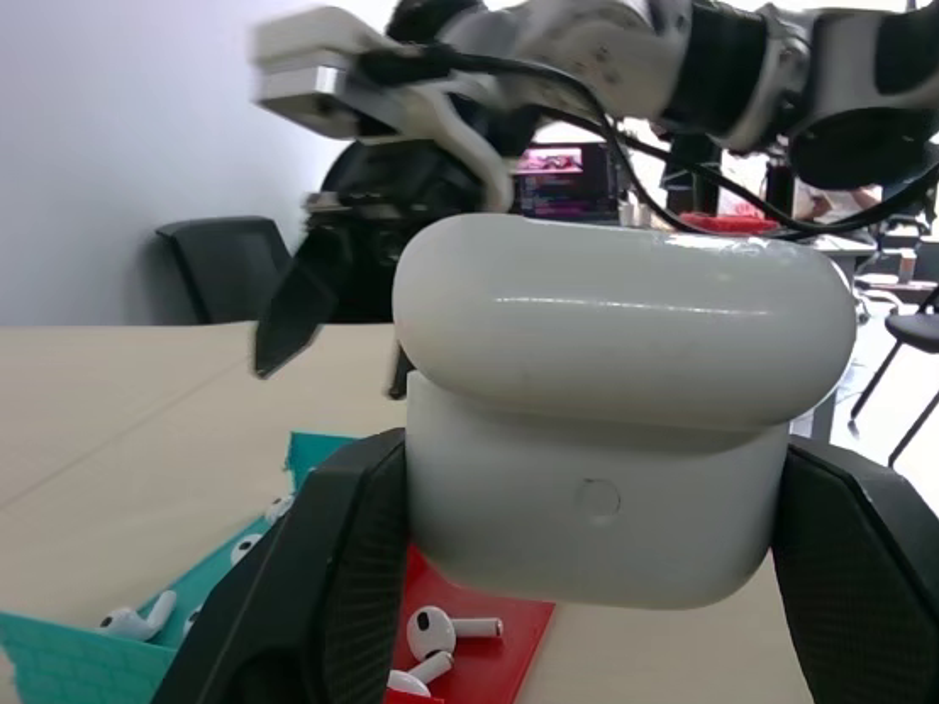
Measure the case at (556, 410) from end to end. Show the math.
Actual size ≈ 4.9 cm
Opposite edges: (408, 395), (786, 434)
Apparent size = sqrt((786 - 408)^2 + (434 - 395)^2) = 380 px
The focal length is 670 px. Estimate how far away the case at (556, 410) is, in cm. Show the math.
Depth = focal length * actual size / apparent size = 670 * 4.9 / 380 = 8.6 cm
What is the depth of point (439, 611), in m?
0.234
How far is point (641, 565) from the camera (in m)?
0.087
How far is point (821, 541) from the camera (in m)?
0.080
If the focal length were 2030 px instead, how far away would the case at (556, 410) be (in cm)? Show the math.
Depth = focal length * actual size / apparent size = 2030 * 4.9 / 380 = 26.2 cm
